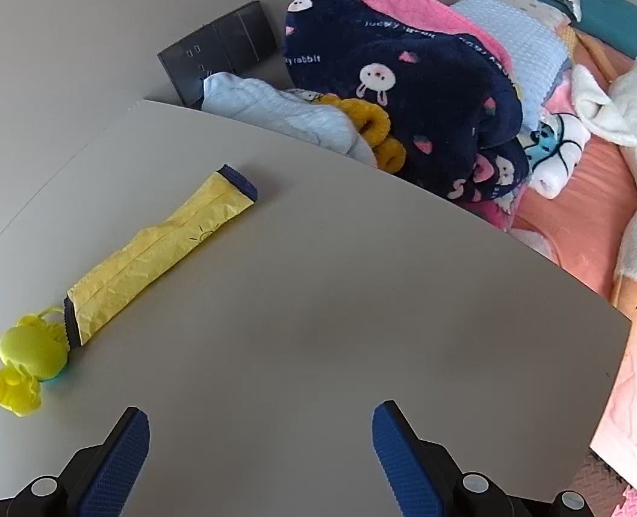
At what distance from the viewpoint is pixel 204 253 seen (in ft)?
0.72

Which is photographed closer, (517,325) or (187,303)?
(517,325)

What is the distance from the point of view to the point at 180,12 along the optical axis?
354 millimetres

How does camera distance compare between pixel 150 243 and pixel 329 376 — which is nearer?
pixel 329 376

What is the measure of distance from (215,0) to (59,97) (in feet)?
0.75

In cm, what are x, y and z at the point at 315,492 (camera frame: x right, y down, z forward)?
(0.2, 10.0, 13.7)

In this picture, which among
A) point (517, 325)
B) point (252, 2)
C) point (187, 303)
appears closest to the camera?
point (517, 325)

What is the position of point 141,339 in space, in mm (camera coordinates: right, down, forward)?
(-102, 45, 192)

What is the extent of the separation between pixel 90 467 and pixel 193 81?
1.490 ft

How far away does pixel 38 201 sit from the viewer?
30.4 cm

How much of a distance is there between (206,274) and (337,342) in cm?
8.9

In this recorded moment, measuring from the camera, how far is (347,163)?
0.24 meters

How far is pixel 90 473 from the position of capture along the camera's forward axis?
0.06m

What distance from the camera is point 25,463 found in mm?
152

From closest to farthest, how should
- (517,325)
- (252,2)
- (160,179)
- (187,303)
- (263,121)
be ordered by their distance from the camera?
(517,325) → (187,303) → (160,179) → (263,121) → (252,2)

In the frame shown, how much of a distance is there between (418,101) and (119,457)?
1.244ft

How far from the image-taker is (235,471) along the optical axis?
0.477ft

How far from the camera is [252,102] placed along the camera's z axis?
0.41m

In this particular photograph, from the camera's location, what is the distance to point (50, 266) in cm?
24.4

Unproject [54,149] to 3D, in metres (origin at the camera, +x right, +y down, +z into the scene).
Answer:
(-0.274, -0.131, 0.313)

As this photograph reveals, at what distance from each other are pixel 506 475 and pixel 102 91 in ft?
1.55

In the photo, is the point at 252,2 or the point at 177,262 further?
the point at 252,2

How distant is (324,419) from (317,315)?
52 mm
